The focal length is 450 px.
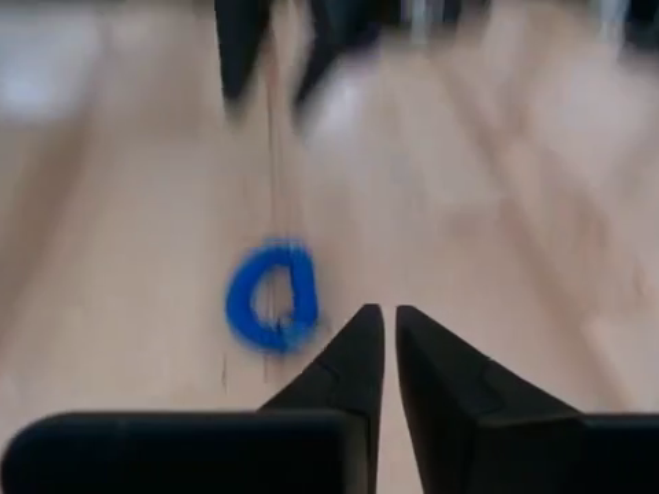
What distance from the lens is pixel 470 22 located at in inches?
16.56

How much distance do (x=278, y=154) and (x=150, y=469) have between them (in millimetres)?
255

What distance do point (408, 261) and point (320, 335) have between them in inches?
2.35

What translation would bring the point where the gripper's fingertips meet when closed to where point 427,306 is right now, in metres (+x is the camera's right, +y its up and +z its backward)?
(0.030, -0.007, -0.093)

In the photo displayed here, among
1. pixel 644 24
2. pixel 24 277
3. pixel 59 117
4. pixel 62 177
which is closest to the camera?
pixel 24 277

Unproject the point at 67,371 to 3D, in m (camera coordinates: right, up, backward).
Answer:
(-0.105, -0.050, -0.182)

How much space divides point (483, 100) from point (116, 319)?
28.0 centimetres

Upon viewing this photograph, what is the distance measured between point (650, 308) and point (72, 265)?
27.5cm

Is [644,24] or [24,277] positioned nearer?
[24,277]

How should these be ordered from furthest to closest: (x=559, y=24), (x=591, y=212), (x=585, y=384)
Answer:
(x=559, y=24), (x=591, y=212), (x=585, y=384)

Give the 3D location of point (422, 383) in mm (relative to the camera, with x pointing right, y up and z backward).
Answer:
(17, -25, -79)

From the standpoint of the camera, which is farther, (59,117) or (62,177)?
(59,117)

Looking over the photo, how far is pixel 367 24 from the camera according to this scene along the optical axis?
0.206 metres

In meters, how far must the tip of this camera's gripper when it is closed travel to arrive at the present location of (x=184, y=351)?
0.111

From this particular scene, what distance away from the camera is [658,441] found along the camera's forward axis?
34mm

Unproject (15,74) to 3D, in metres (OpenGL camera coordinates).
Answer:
(-0.238, 0.131, -0.347)

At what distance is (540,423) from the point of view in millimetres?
41

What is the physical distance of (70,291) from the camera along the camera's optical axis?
209mm

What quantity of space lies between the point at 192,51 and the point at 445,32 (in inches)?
8.82

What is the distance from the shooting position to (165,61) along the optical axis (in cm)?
36.2

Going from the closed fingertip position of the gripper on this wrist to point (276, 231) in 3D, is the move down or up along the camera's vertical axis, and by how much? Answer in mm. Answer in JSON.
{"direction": "up", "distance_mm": 28}

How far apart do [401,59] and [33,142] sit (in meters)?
0.275

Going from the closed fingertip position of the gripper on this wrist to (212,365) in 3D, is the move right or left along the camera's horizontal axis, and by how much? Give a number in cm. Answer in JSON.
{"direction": "left", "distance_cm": 6.3}

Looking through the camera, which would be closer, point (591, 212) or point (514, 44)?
point (591, 212)

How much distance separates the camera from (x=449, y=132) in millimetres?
296

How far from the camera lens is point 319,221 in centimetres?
23.9

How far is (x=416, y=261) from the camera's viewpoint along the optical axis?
22.0cm
